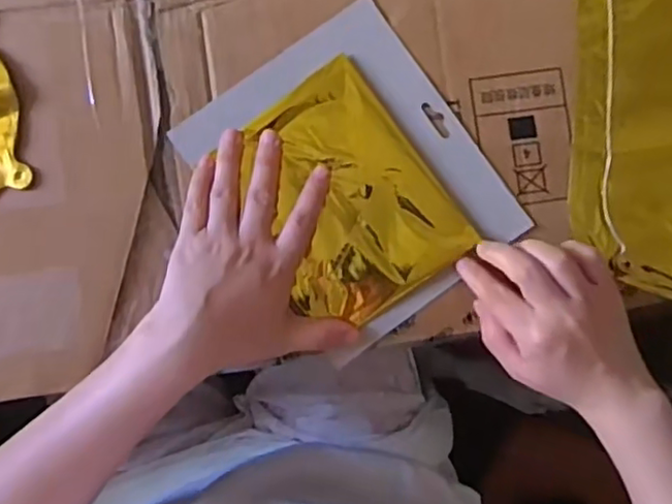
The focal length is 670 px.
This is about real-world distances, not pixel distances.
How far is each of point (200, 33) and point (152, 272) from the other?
163mm

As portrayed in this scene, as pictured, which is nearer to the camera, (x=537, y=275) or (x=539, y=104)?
(x=537, y=275)

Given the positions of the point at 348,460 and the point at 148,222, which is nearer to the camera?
the point at 148,222

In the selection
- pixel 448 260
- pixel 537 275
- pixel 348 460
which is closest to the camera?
pixel 537 275

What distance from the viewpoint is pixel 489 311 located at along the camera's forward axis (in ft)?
1.42

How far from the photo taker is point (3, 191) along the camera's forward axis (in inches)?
16.91

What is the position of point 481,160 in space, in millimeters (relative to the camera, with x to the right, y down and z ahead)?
(99, -62, 454)

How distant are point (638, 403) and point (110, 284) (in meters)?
0.35

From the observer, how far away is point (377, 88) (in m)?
0.45

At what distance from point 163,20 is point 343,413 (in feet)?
1.13

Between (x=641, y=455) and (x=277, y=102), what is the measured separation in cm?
32.8

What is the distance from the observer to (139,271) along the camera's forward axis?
44.1cm

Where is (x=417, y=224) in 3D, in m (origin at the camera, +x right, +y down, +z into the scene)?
(0.055, -0.018, 0.450)

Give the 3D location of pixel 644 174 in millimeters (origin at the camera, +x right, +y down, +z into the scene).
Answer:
(214, -54, 463)

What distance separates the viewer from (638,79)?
46.2 cm

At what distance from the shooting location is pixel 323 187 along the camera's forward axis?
0.44 metres

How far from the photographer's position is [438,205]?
452 millimetres

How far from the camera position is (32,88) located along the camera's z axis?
43.5cm

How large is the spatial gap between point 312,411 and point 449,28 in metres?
0.33

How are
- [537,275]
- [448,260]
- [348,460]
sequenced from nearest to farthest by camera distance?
[537,275], [448,260], [348,460]

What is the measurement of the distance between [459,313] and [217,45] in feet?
0.80

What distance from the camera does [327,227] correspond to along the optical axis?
0.45 meters

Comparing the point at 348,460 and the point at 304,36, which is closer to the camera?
the point at 304,36
